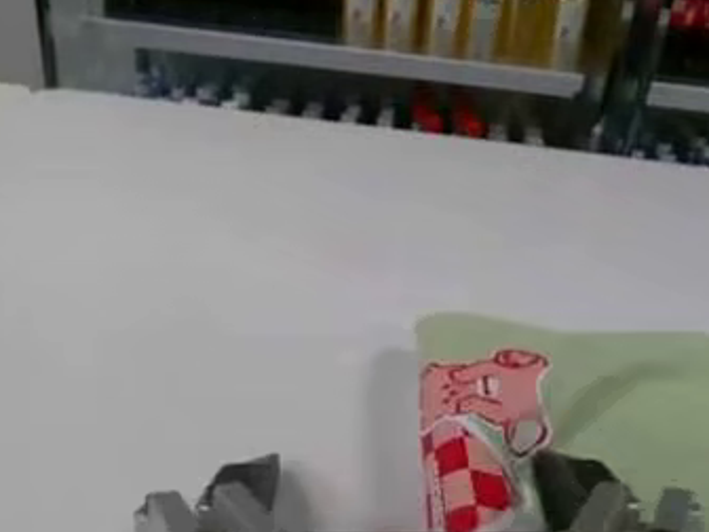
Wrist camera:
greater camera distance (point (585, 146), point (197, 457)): Point (585, 146).
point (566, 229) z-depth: 447 millimeters.
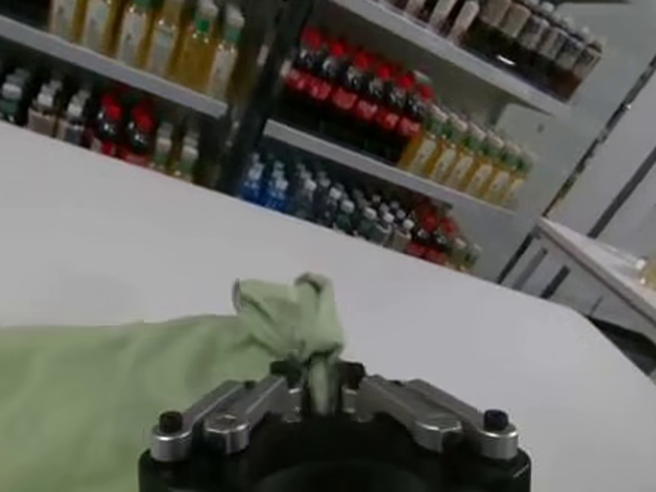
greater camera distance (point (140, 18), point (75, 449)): Point (140, 18).
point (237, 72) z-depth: 1180 millimeters.
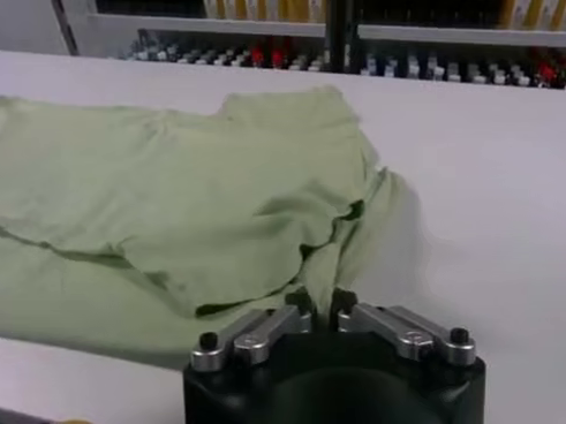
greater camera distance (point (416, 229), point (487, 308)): Point (416, 229).
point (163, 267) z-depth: 301 millimeters.
